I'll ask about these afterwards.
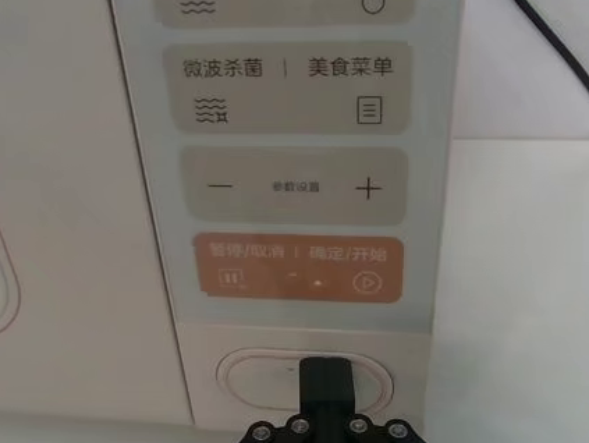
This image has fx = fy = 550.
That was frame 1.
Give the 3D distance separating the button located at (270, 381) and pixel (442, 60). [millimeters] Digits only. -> 113
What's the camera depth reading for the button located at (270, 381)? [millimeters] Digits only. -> 180
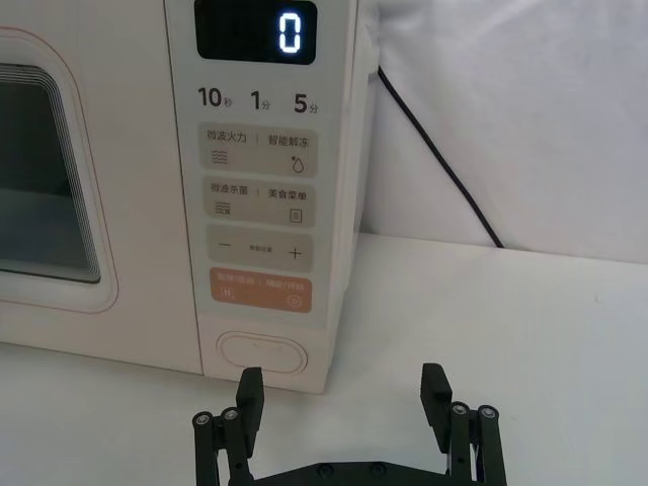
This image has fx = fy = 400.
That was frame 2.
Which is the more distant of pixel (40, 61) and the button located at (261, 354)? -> button located at (261, 354)
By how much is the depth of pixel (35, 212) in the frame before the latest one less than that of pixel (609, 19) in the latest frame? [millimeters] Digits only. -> 206
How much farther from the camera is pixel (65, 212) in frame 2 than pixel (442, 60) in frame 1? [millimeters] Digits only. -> 105
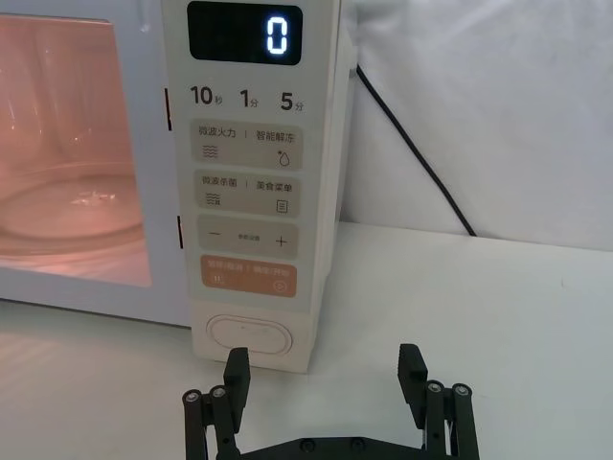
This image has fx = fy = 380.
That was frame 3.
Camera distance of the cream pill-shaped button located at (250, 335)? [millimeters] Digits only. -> 242
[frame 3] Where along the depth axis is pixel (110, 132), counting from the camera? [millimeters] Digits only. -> 505
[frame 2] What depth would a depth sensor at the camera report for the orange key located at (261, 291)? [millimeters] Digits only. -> 220
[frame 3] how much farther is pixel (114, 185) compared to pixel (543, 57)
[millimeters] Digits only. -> 65
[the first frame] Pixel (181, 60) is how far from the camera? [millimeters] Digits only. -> 125
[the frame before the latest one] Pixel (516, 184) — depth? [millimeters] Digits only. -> 446
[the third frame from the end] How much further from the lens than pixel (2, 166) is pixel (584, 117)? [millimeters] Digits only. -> 254
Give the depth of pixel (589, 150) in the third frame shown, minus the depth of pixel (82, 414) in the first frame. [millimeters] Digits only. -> 210
